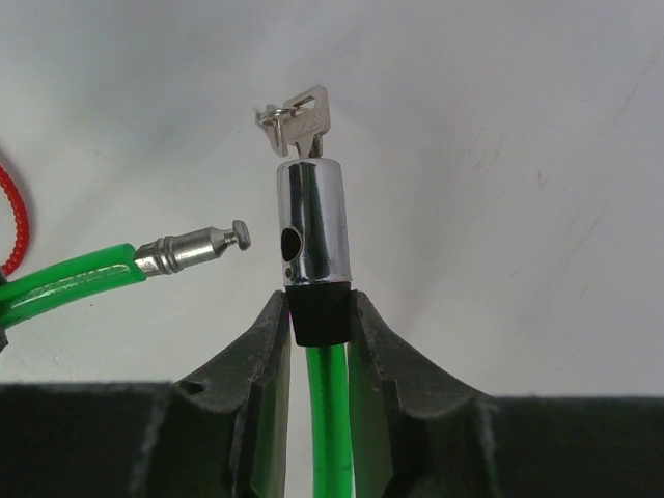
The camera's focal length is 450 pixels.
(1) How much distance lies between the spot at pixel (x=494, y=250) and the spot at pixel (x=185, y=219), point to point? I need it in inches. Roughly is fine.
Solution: approx 7 in
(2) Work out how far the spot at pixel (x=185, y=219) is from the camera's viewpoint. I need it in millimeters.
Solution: Somewhere near 237 mm.
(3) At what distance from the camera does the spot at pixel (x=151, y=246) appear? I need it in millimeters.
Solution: I'd say 135 mm.
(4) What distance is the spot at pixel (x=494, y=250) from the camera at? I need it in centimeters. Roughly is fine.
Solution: Its depth is about 28 cm.
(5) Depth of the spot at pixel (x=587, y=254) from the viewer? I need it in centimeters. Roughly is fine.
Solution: The depth is 30 cm.
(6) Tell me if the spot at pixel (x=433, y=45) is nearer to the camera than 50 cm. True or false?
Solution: true
